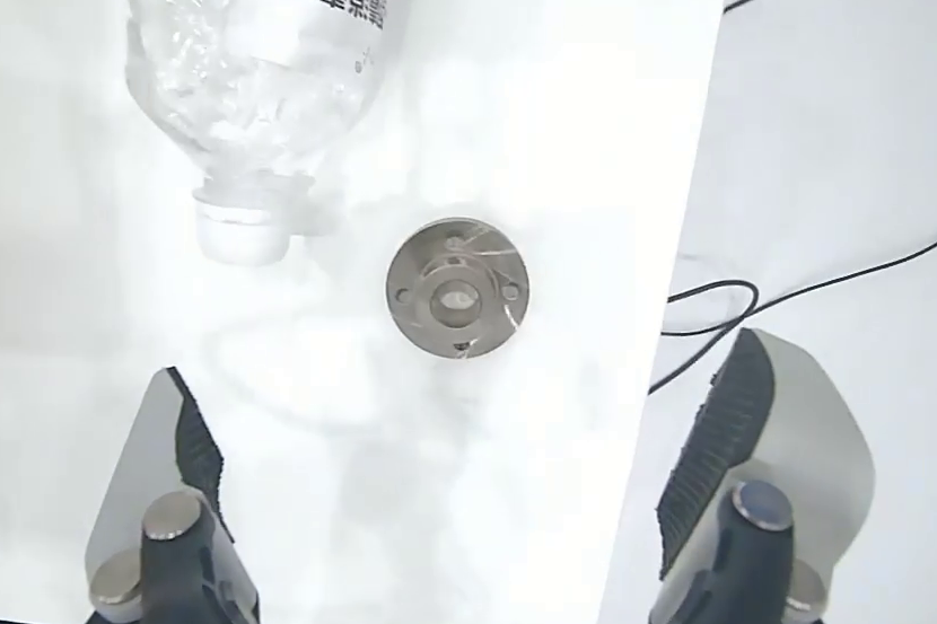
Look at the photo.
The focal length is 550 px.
Question: Width of the round metal disc at pixel column 458, row 287 please. A rough figure will do. Spell it out.
Answer: six centimetres

